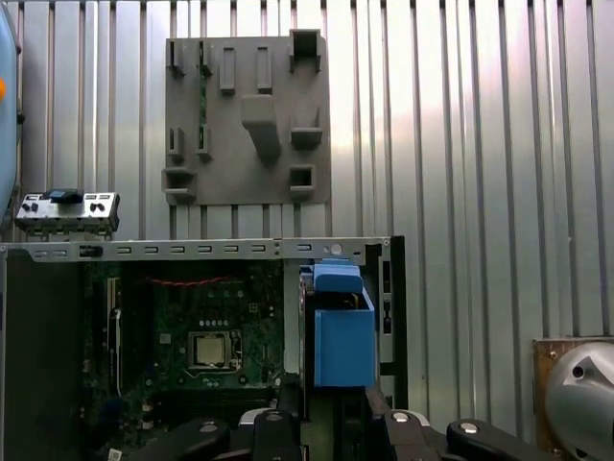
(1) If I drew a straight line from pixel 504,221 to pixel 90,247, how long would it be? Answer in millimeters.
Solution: I'd say 471 millimeters.
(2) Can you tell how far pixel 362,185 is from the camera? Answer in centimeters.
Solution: Pixel 362,185 sits about 49.0 centimeters away.
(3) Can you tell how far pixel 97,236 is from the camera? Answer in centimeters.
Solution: The depth is 35.7 centimeters.
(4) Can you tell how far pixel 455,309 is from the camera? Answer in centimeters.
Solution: It's 48.5 centimeters away.
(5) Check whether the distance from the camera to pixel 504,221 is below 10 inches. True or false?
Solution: False
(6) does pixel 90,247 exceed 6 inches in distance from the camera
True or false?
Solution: True
